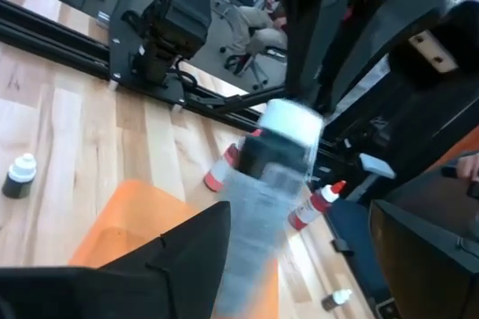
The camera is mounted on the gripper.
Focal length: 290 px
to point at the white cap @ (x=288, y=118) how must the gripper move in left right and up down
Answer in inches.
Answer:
0.2 left, then 1.2 up
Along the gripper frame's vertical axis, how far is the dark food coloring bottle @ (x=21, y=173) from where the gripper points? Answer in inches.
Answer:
1.5 down
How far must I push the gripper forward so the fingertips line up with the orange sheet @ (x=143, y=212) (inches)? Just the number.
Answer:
6.8
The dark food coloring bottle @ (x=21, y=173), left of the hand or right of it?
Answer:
left
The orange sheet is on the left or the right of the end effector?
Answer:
left
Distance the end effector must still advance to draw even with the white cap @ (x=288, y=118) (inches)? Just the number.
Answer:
1.1
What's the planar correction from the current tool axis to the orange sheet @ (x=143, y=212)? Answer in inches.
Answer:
5.9 left, then 3.8 down
